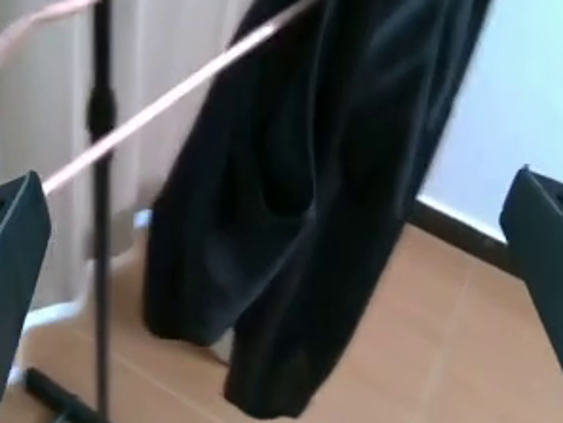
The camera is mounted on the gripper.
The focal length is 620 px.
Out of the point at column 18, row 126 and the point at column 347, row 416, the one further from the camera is the point at column 347, row 416.
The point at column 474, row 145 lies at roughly 1.6 m from the camera.
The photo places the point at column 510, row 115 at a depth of 1.5 m.
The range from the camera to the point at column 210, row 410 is 1.3 m.
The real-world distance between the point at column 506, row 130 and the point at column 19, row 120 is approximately 1.1 m.
